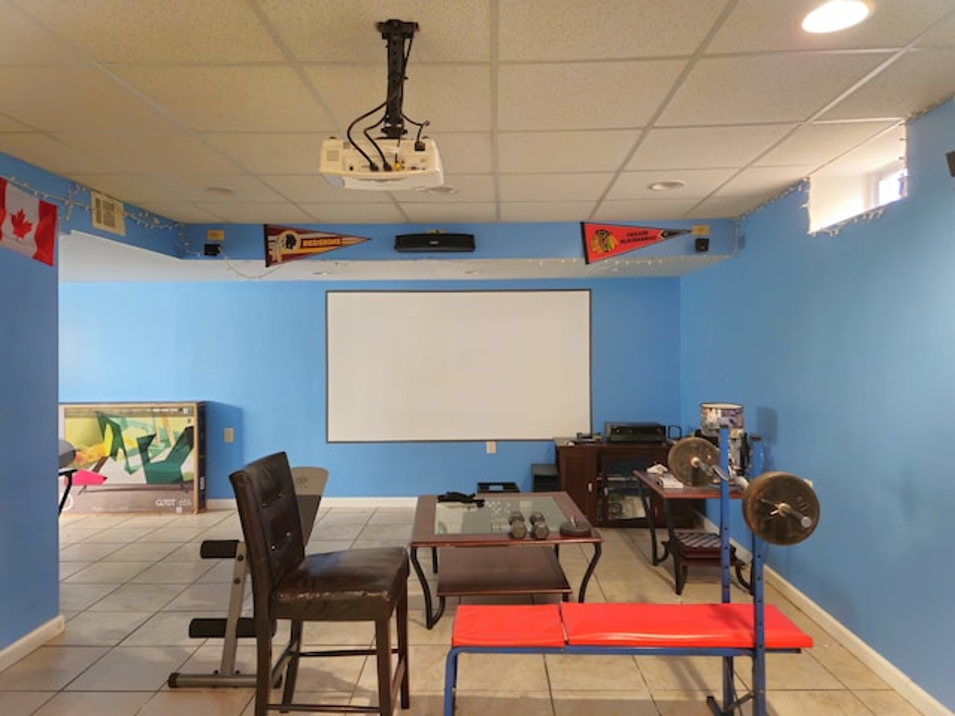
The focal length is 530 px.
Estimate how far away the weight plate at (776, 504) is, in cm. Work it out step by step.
Opposite edges: (742, 508), (820, 508)
True size ~ 26.5 cm
Size in the image = 820 - 742 = 78 px
Distance = focal length * true size / size in the image = 530 * 26.5 / 78 = 180.1 cm
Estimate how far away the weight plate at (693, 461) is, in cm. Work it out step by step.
Opposite edges: (667, 460), (719, 460)
True size ~ 24.4 cm
Size in the image = 719 - 667 = 52 px
Distance = focal length * true size / size in the image = 530 * 24.4 / 52 = 248.7 cm
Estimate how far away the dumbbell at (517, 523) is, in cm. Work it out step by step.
Opposite edges: (517, 511), (517, 539)
True size ~ 15.9 cm
Size in the image = 539 - 511 = 28 px
Distance = focal length * true size / size in the image = 530 * 15.9 / 28 = 301.0 cm
